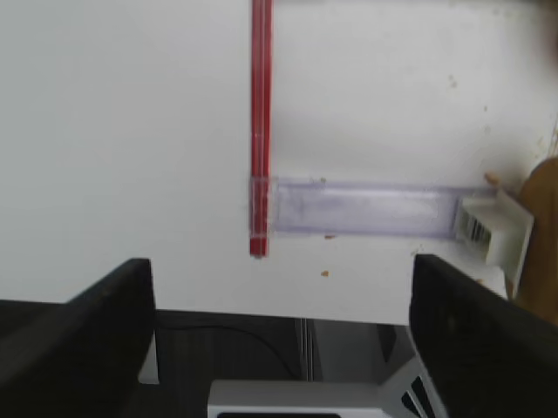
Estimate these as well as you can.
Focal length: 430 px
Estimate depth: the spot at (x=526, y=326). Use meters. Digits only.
0.079
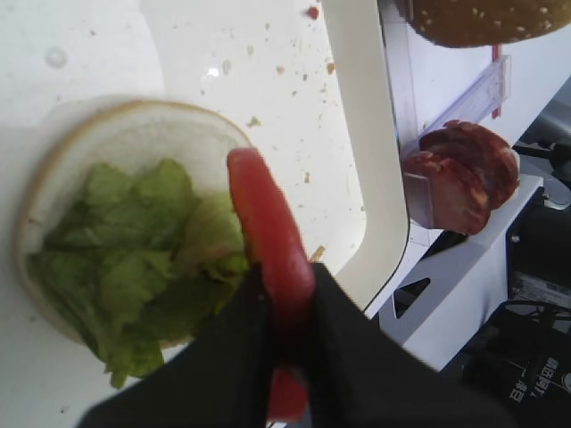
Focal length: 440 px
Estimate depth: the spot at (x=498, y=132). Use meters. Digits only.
0.397
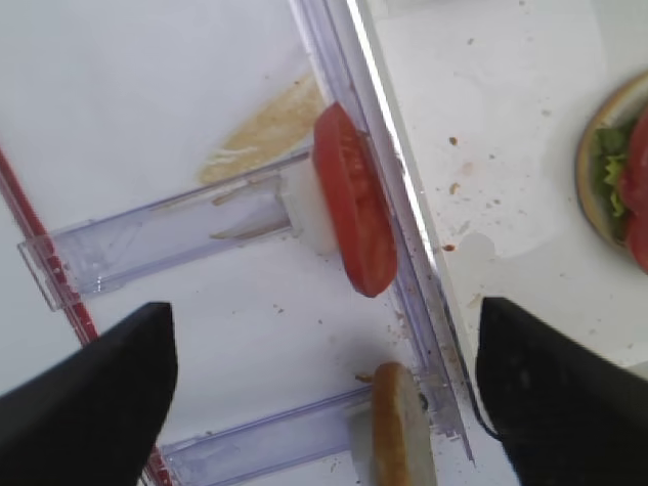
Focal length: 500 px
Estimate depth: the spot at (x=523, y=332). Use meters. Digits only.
0.098
